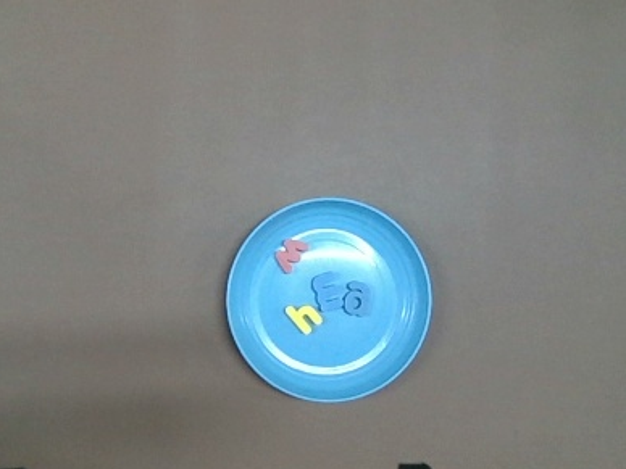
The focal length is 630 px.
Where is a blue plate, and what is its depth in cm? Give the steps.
Position in the image: (329, 292)
Endpoints: (226, 299), (431, 299)
Size in pixels = 431 − 226 = 205 px
Physical size ≈ 19.8 cm
Depth = focal length × physical size ÷ size in pixels = 630 × 19.8 ÷ 205 = 60.8 cm
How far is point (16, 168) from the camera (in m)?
0.623
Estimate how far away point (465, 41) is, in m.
0.629
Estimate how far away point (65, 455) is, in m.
0.621
